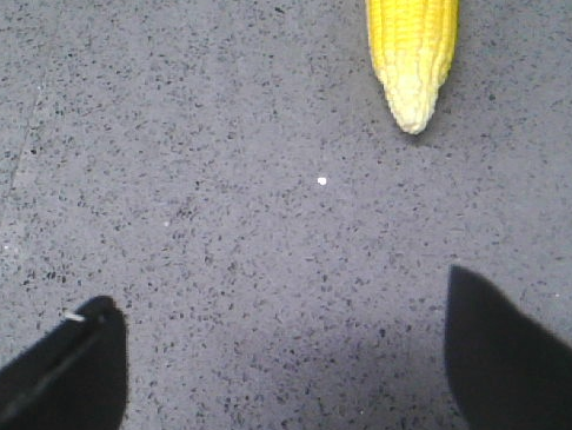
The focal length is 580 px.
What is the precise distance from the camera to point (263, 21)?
32.3cm

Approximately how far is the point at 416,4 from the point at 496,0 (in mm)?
85

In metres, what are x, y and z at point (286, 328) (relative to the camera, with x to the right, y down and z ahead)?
(0.000, 0.048, 0.253)

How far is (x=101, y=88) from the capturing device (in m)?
0.30

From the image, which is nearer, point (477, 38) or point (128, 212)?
point (128, 212)

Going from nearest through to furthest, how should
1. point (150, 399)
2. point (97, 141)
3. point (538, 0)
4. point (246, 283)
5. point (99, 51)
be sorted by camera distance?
point (150, 399), point (246, 283), point (97, 141), point (99, 51), point (538, 0)

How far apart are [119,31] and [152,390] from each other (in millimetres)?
194

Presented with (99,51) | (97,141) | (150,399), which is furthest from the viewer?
(99,51)

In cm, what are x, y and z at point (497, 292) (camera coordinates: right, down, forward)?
(3.9, 1.4, 11.1)

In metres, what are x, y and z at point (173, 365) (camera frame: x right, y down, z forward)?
(-0.047, 0.062, 0.246)

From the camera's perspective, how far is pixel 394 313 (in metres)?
0.26

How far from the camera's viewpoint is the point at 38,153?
11.23 inches

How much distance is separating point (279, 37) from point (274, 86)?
34mm

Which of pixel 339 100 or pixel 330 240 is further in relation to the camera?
pixel 339 100

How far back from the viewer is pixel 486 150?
29.1 centimetres

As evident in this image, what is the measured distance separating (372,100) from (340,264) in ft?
0.30

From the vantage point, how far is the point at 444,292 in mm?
260

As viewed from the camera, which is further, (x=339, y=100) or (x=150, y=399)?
(x=339, y=100)

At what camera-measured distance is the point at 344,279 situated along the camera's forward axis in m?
0.26

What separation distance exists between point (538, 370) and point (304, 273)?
0.593ft

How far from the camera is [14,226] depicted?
0.27m

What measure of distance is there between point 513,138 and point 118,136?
0.655 ft

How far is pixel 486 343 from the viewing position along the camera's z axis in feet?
0.33
